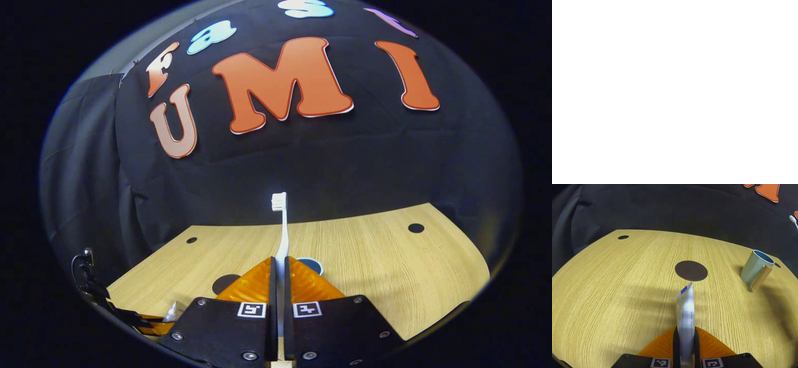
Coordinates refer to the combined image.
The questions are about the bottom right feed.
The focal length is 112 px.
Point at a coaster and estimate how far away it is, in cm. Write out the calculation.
Pixel: (691, 271)
Opposite edges: (675, 267), (707, 275)
Size in pixels = √((707 - 675)² + (275 - 267)²) = 33 px
Actual size ≈ 9.5 cm
Depth = focal length × actual size / size in pixels = 112 × 9.5 / 33 = 32.2 cm
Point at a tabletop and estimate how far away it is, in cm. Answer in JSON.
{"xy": [602, 292], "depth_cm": 19.9}
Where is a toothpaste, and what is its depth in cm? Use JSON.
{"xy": [685, 308], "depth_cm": 13.4}
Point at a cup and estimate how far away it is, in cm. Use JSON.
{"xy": [756, 265], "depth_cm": 25.7}
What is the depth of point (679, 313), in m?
0.137
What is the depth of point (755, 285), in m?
0.258
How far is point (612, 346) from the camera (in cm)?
12.1
